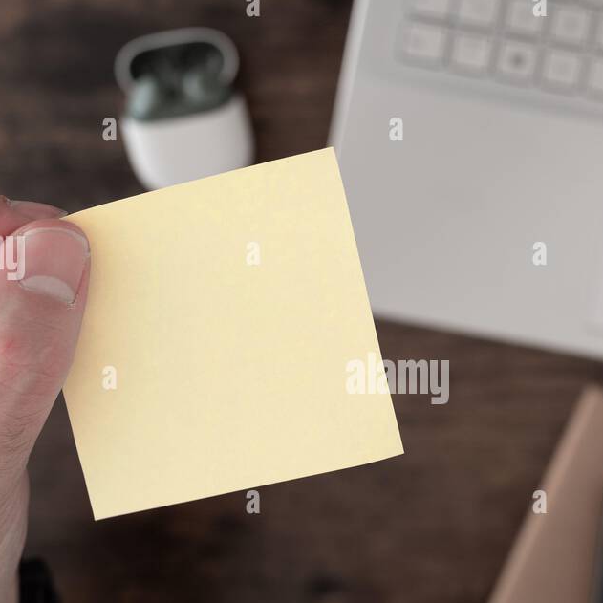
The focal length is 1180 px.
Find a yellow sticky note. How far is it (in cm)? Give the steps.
Location: (224, 338)
Endpoints: (147, 507), (313, 152)
Span in the image = sqrt((313 - 147)**2 + (507 - 152)**2) = 392 px
Real span ~ 10.7 cm
Depth = focal length * real span / span in the image = 1180 * 10.7 / 392 = 32.2 cm
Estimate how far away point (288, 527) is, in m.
0.47
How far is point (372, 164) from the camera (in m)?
0.43
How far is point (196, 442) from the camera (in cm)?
32.3
